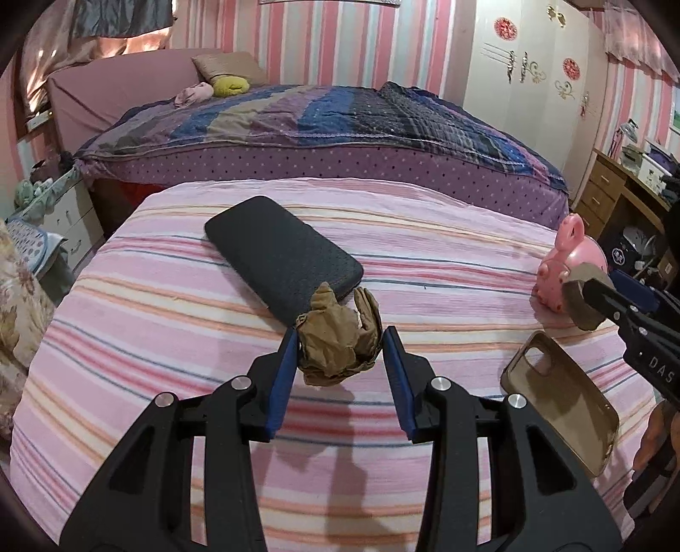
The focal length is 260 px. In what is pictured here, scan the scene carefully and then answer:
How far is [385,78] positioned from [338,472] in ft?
8.992

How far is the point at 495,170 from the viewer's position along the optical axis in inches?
25.58

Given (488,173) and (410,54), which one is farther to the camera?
(410,54)

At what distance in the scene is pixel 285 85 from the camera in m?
1.747

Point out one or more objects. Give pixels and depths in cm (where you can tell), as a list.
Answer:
- phone case (561, 404)
- black phone (283, 259): 21.2 cm
- pink striped cloth (170, 306): 18.2 cm
- striped quilt (319, 123): 68.0 cm
- crumpled brown paper wad (338, 346): 10.3 cm

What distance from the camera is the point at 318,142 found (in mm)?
663

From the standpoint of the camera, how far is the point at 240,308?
191 mm

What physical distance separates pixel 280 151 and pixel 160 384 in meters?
0.689

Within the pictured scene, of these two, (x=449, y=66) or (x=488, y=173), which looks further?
(x=449, y=66)

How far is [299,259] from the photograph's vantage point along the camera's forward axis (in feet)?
0.699

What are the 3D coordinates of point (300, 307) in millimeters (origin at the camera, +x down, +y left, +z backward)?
(26, 28, -184)

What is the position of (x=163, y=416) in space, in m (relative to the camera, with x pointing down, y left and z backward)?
(0.040, 0.048, -0.052)

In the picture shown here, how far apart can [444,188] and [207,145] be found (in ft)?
2.410

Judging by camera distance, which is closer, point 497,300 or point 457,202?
point 497,300

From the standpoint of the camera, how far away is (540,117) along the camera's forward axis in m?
1.469

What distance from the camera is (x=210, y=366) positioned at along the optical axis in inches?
6.05

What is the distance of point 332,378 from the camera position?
114 mm

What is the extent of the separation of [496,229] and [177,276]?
0.351 m
